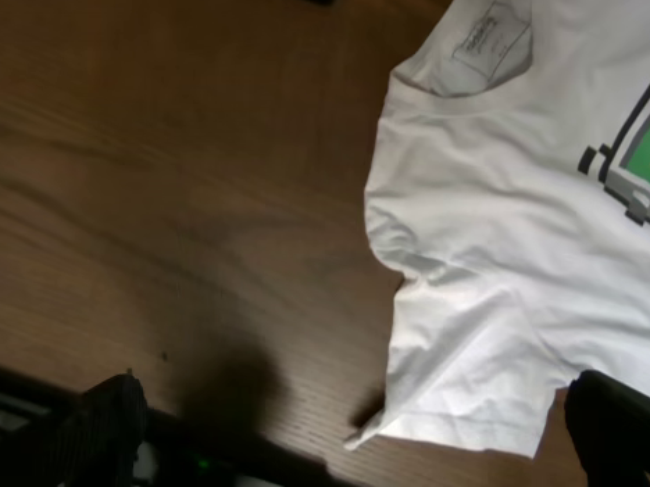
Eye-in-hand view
On which side, left or right, of the fingers is the creased T-shirt @ (584, 194)? Reply in plain English.
=> Right, as far as I can tell.
How far must the jaws travel forward to reach the level of the creased T-shirt @ (584, 194)? Reply in plain English.
=> Estimated 26 cm.
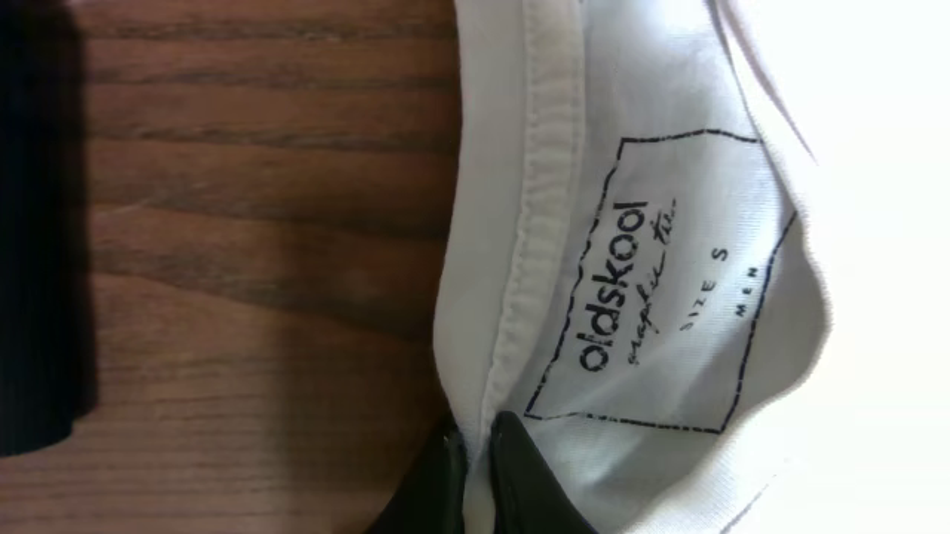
On which side, left or right, of the fingers is the creased T-shirt @ (693, 289)? Reply in plain English.
=> Right, as far as I can tell.
How far must the jaws travel forward to reach the level of the creased T-shirt @ (693, 289)? Reply in plain English.
=> Estimated 1 cm.
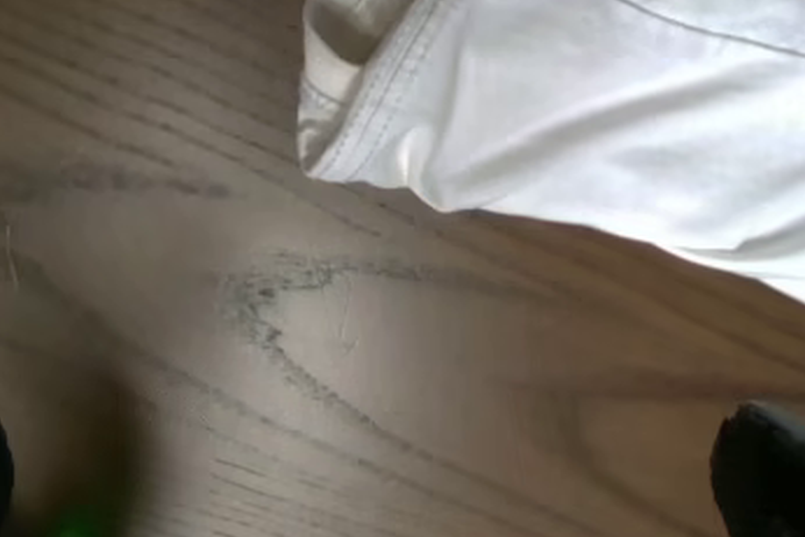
On which side, left or right, of the fingers is the creased T-shirt @ (708, 8)? Reply in plain English.
=> Right, as far as I can tell.
How far must the jaws travel forward to reach the level of the creased T-shirt @ (708, 8)? Reply in plain English.
=> Estimated 13 cm.
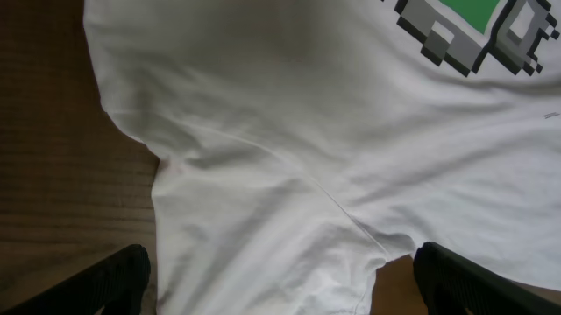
On which side, left or right, of the fingers is the creased T-shirt @ (345, 121)? Reply in plain English.
=> Right, as far as I can tell.
How far must the jaws travel forward to reach the level of the creased T-shirt @ (345, 121)? Reply in plain English.
=> Estimated 11 cm.
